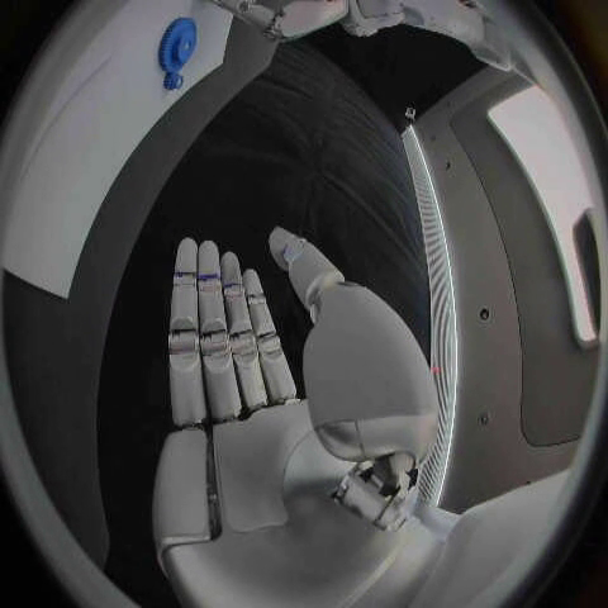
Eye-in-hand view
Q1. I need to know: is the spot at pixel 294,167 nearer the camera than the spot at pixel 378,266 is? Return a boolean.
A1. true

Q2. Estimate depth: the spot at pixel 346,156. (in inches) Answer in a sentence.
A2. The range from the camera to the spot at pixel 346,156 is 42.7 inches.

Q3. Hey, which is nearer the camera, the spot at pixel 403,185 or the spot at pixel 397,143? Answer in a sentence.
A3. Comparing how far the spot at pixel 403,185 and the spot at pixel 397,143 are from the camera, the nearer is the spot at pixel 403,185.

